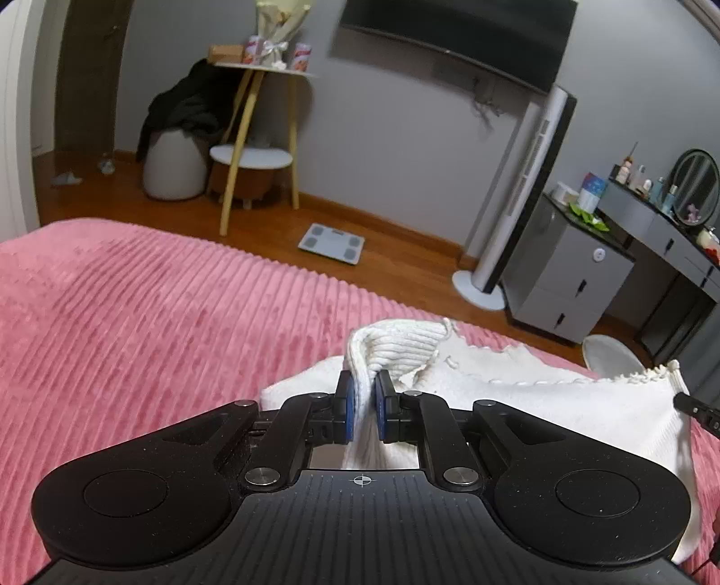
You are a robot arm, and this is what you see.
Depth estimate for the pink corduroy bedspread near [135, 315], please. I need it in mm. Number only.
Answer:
259
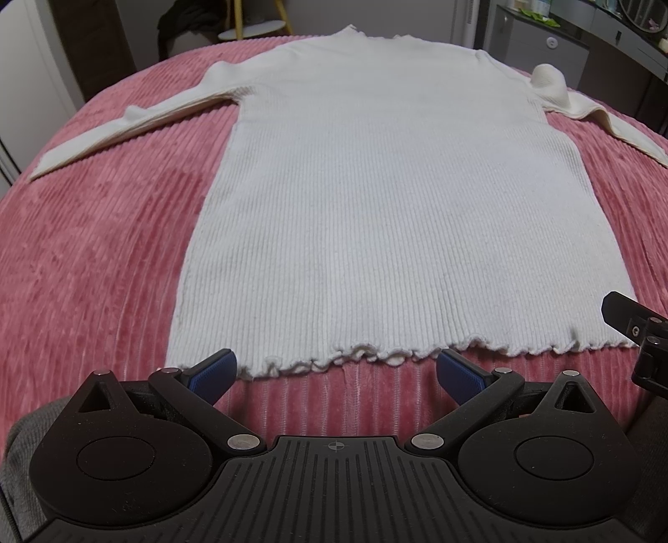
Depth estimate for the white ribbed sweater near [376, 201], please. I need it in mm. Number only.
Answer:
204
